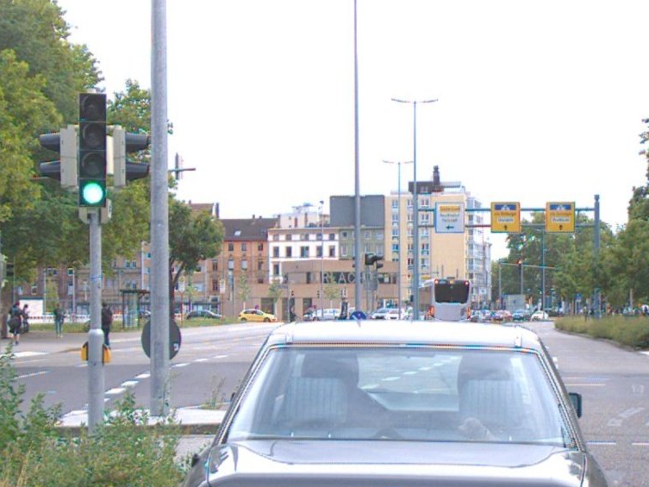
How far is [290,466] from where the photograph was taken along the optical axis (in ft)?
14.8

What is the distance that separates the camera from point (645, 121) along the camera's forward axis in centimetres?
7141

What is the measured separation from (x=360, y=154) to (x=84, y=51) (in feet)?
112

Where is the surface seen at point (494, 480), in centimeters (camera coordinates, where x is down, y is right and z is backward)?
(72, 54, -442)

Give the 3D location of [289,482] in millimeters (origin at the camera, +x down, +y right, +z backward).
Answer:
(725, -112, -4430)

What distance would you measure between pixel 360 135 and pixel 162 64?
26.5 m

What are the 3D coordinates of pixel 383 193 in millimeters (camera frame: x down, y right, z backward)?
(-1494, 1854, -44162)

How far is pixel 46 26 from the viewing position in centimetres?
7279

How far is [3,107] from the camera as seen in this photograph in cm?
4201

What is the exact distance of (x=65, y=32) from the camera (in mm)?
73588

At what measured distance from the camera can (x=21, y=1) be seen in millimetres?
71346

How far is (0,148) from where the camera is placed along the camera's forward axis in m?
39.2

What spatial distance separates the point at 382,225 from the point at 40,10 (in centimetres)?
3364

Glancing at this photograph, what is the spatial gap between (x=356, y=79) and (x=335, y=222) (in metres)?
4.35

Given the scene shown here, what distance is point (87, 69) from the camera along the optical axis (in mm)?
74673

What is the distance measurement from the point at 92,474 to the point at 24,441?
42.1 inches

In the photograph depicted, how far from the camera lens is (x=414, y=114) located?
76.9 meters
